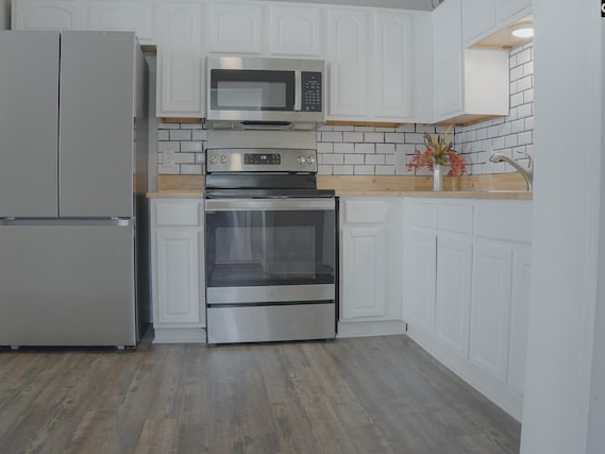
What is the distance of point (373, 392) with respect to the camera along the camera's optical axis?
228cm

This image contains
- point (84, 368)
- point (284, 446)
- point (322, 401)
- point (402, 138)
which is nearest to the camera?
point (284, 446)

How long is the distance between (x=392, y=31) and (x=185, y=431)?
9.19 ft

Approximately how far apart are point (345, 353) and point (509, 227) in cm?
124

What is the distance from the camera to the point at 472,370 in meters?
2.37

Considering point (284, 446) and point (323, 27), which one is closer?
point (284, 446)

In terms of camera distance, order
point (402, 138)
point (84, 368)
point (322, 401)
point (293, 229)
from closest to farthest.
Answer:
1. point (322, 401)
2. point (84, 368)
3. point (293, 229)
4. point (402, 138)

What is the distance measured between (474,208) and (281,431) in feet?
4.16

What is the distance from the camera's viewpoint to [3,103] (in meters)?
2.78

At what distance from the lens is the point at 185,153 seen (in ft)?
11.6

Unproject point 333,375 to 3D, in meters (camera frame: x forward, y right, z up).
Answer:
(2.50, 0.15, -0.73)

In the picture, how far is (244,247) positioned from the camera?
9.94ft

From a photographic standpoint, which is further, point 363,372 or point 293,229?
point 293,229

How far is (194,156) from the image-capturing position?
3526mm

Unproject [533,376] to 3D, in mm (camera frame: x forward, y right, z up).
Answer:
(894, 400, -260)

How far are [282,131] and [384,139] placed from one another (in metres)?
0.78

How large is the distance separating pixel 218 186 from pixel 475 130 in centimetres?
178

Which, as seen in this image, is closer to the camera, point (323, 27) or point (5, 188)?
point (5, 188)

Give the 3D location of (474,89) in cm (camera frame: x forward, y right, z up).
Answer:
(310, 104, 83)

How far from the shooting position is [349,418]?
6.60 ft

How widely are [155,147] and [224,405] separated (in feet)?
6.61

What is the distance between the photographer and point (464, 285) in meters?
2.43

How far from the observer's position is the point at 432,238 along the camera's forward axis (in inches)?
110
